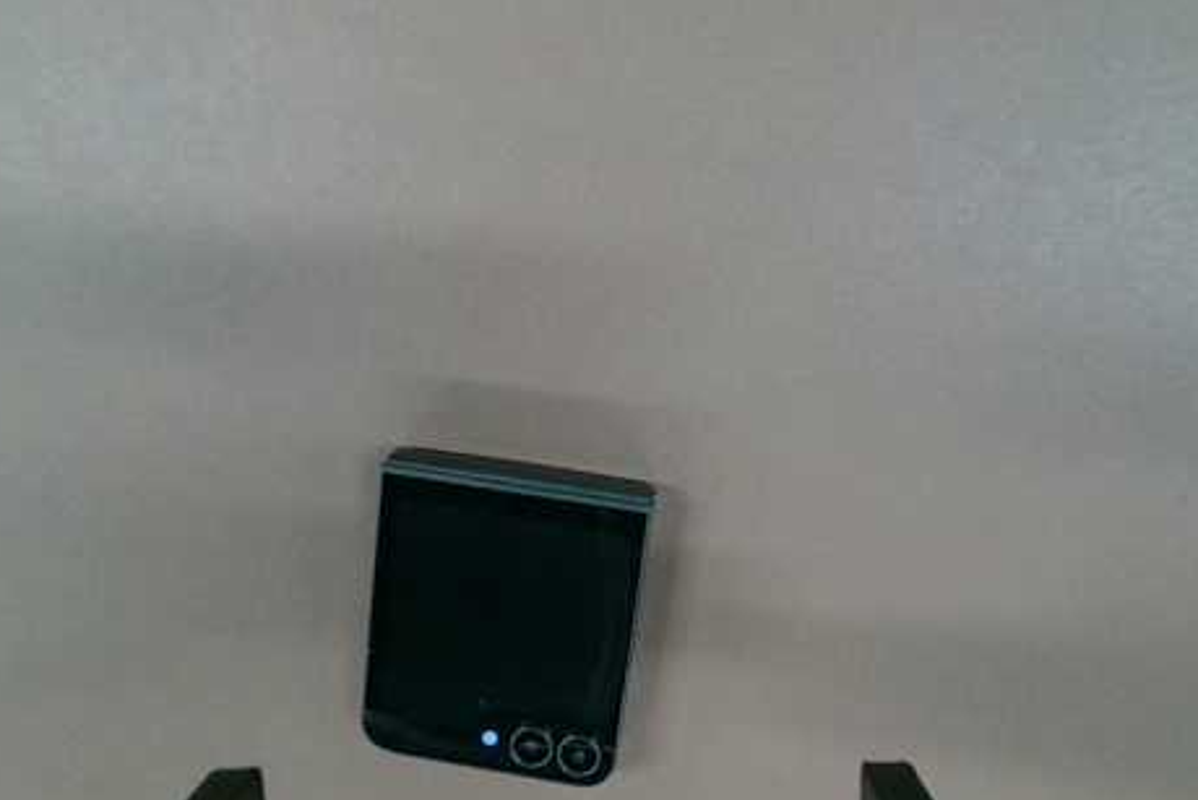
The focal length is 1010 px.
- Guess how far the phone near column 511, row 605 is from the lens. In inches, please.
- around 10.3 in
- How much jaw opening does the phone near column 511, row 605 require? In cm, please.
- around 6.9 cm
